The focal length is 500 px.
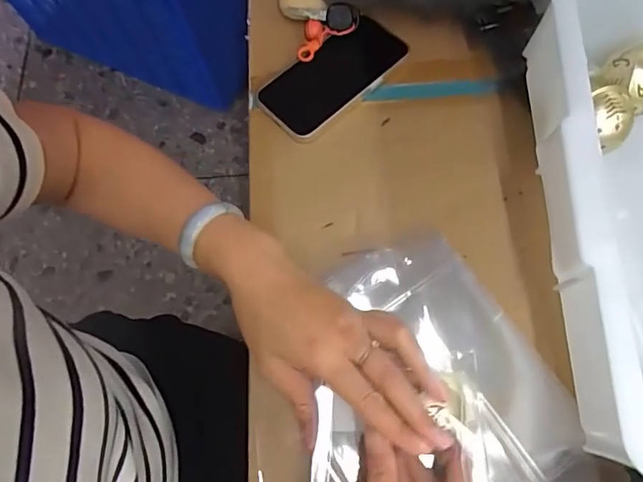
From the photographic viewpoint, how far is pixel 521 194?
1.416 feet

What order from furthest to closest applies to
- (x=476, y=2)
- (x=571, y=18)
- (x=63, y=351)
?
(x=476, y=2) → (x=571, y=18) → (x=63, y=351)

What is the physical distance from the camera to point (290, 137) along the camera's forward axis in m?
0.460

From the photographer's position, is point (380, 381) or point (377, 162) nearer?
point (380, 381)

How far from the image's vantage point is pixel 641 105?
392mm

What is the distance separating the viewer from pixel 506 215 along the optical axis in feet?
1.400

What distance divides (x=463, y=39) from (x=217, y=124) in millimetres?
1030

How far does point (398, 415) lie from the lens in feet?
1.001

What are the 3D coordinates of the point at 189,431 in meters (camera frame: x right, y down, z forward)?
(-0.159, 0.233, 0.625)

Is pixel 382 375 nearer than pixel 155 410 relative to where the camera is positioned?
Yes

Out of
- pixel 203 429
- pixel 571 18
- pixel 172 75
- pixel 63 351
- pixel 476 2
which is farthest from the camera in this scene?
pixel 172 75

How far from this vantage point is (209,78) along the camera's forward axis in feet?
3.946

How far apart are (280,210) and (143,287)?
90.0 cm

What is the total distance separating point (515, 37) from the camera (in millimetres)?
442

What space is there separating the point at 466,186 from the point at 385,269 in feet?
0.365

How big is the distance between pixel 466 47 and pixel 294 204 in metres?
0.228

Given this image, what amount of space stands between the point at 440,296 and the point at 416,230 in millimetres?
64

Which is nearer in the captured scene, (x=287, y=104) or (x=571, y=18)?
(x=571, y=18)

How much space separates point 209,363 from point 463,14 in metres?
0.483

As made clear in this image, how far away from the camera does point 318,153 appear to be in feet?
1.478

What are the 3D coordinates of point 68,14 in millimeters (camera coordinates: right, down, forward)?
(-629, -572, 1296)

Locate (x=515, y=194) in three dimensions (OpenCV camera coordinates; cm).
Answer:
(17.5, -4.1, 43.1)

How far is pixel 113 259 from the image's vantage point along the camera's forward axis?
1253mm
